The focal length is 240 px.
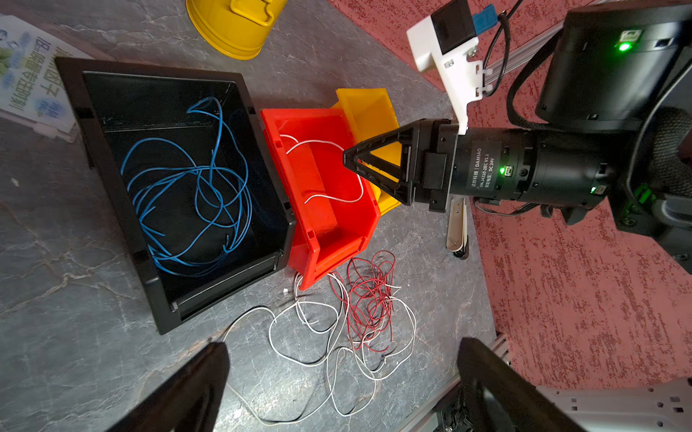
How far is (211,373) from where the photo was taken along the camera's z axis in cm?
8.4

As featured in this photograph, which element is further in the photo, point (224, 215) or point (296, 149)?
point (296, 149)

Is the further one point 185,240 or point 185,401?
point 185,240

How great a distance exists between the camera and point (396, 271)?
0.447 meters

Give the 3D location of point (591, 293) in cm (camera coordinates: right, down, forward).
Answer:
(60.1, 17.9, 58.7)

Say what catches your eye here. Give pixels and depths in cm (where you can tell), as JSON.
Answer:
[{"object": "black cylindrical motor housing", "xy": [487, 168], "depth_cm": 19.5}, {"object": "plastic-sleeved leaflet", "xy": [33, 75]}]

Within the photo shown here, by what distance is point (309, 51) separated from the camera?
0.410 metres

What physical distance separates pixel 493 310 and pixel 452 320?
0.298 meters

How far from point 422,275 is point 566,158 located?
358mm

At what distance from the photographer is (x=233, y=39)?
287mm

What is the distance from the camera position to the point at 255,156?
231mm

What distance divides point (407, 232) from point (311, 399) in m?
0.316

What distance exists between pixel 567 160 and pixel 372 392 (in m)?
0.351

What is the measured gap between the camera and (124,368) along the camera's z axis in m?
0.192

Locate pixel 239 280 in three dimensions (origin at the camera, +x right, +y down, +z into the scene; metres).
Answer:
(-0.097, 0.059, 0.229)

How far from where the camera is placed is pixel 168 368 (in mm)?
210

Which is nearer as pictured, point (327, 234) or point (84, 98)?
point (84, 98)

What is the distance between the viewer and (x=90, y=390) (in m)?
0.179
